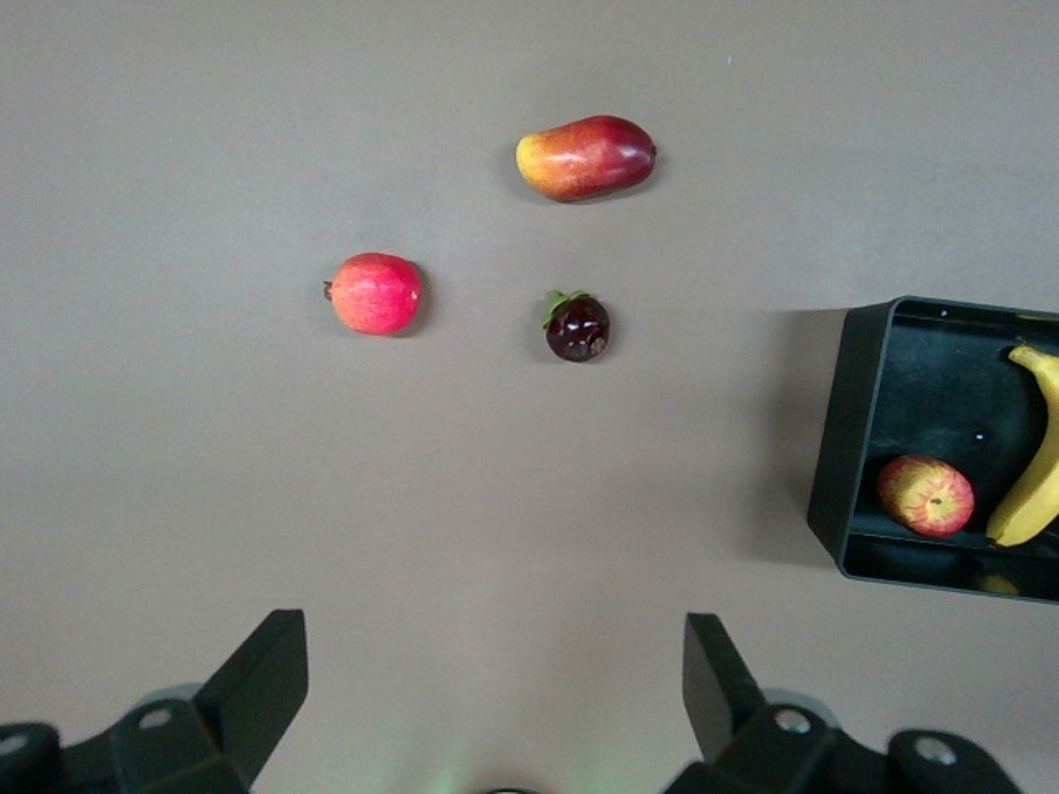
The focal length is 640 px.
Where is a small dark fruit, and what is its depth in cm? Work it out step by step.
Pixel: (579, 321)
Edges: (576, 291), (576, 361)
Size in the image = 361 − 291 = 70 px
Physical size ≈ 6.3 cm
Distance from the camera = focal length × physical size / size in the image = 640 × 6.3 / 70 = 57.6 cm
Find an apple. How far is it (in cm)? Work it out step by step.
Pixel: (924, 492)
Edges: (908, 527), (942, 460)
Size in the image = √((942 − 908)² + (527 − 460)²) = 75 px
Physical size ≈ 6.7 cm
Distance from the camera = focal length × physical size / size in the image = 640 × 6.7 / 75 = 57.2 cm
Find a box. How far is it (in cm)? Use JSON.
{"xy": [929, 384], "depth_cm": 61.9}
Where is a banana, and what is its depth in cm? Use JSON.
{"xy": [1028, 508], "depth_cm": 59.4}
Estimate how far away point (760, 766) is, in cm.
9.1
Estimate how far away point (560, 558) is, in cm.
66.3
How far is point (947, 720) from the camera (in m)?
0.674
